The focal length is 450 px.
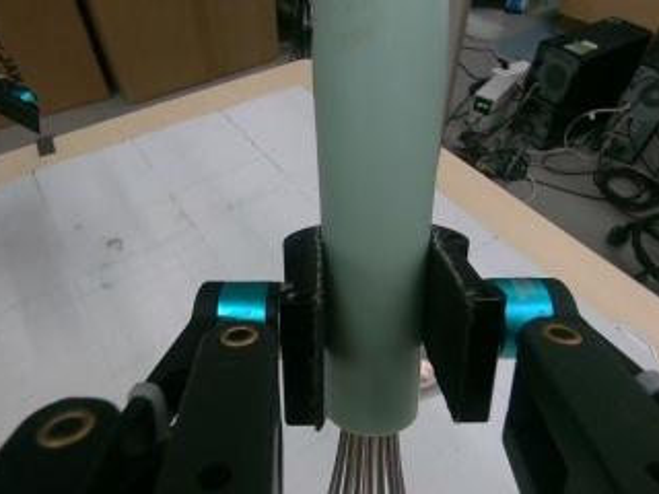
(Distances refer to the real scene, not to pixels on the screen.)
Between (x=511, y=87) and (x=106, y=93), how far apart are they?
1.671 meters

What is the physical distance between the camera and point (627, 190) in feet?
5.103

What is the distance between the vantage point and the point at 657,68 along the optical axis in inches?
56.05

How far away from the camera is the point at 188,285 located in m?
0.427

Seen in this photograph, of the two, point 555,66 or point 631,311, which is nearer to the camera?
point 631,311

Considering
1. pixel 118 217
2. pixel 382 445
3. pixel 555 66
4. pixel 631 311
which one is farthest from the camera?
pixel 555 66

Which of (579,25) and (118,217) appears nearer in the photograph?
(118,217)

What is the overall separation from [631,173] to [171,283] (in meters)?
1.679

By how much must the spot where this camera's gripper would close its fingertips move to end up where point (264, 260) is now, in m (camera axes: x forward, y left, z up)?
(0.337, 0.073, -0.007)

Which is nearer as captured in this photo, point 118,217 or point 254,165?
point 118,217

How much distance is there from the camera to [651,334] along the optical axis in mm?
394

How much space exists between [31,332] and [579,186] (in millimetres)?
1675

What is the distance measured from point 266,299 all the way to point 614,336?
411 mm

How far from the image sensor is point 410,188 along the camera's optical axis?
0.085 m

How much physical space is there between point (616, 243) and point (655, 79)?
0.556 m

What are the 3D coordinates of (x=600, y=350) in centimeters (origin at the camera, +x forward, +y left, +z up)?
(6.4, -3.8, -1.5)

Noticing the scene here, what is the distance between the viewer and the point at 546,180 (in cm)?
160.0

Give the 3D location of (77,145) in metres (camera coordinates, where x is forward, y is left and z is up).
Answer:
(0.613, 0.349, 0.141)

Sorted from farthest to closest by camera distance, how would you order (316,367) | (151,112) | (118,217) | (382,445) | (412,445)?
(151,112) → (118,217) → (412,445) → (382,445) → (316,367)

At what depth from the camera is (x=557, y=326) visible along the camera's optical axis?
2.73 inches

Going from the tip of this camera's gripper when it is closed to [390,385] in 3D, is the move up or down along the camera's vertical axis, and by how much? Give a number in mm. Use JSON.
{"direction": "down", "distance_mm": 25}

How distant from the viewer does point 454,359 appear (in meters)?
0.082

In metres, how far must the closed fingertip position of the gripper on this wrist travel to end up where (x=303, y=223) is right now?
0.374

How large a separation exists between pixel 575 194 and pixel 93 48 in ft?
6.397

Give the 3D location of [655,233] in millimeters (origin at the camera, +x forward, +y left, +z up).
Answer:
(1231, -897, 37)

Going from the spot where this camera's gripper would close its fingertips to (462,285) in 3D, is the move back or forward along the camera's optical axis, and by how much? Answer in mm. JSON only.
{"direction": "back", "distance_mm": 34}

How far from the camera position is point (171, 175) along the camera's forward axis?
54.1 centimetres
